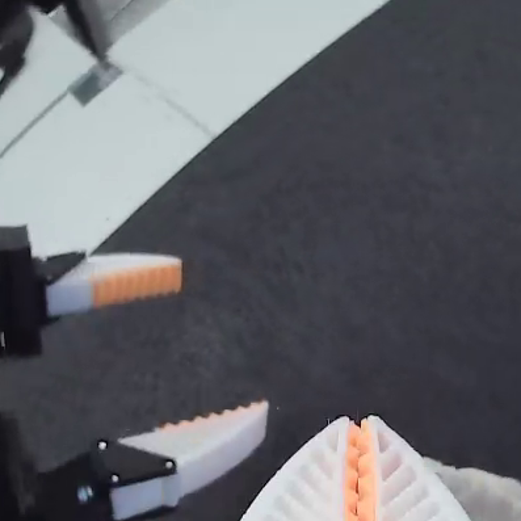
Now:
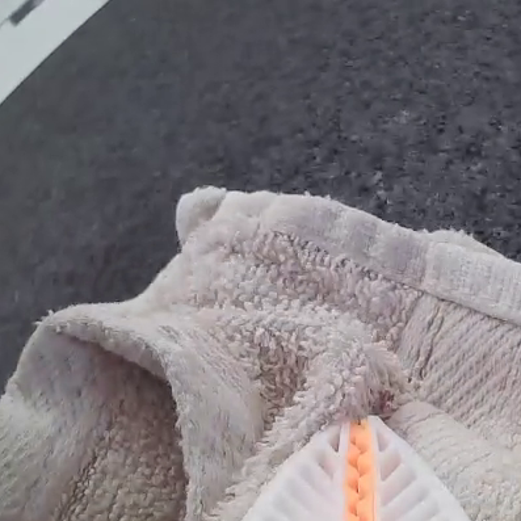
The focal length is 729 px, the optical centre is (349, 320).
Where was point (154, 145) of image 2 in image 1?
[291, 341]
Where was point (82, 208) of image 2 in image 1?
[238, 382]
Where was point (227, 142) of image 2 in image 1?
[353, 357]
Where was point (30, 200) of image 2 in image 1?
[182, 359]
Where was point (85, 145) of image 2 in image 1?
[226, 321]
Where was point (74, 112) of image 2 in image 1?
[202, 279]
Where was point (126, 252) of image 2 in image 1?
[287, 430]
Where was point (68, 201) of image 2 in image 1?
[223, 372]
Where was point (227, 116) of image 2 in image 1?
[349, 332]
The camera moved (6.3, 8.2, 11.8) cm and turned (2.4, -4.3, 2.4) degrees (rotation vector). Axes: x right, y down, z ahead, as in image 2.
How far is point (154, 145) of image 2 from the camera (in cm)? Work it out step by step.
In image 1: (291, 341)
Lens distortion: too large to triangulate
Estimated depth ≈ 22.3 cm
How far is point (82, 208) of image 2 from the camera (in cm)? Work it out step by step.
In image 1: (238, 382)
Lens distortion: too large to triangulate
Estimated depth ≈ 22.3 cm
